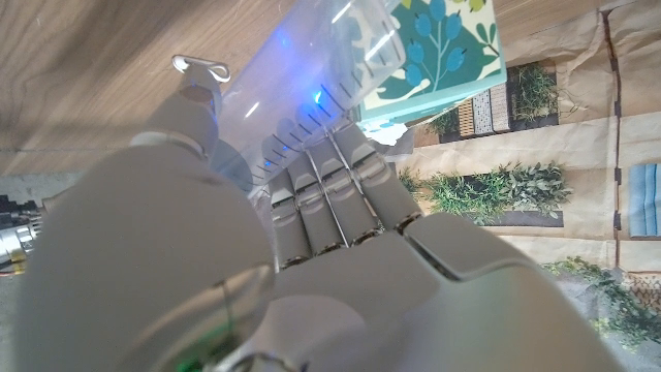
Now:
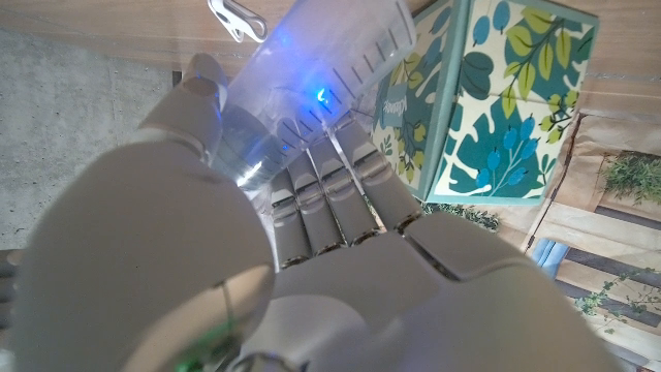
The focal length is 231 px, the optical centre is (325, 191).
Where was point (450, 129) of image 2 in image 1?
[354, 42]
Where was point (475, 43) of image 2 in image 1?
out of view
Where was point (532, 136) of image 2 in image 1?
[450, 13]
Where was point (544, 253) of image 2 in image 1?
[648, 184]
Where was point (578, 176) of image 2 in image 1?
[640, 74]
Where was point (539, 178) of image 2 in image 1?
[487, 51]
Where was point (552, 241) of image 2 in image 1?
[649, 164]
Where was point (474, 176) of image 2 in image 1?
[403, 76]
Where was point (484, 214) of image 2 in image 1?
[538, 167]
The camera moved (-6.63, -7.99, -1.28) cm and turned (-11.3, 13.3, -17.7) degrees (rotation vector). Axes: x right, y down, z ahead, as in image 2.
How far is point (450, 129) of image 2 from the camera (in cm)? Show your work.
In image 1: (354, 42)
Lens distortion: small, but non-square pixels can throw off triangulation
Depth ≈ 15.4 cm
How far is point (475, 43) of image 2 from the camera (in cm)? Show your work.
In image 1: out of view, so can't triangulate
Depth ≈ 14.3 cm
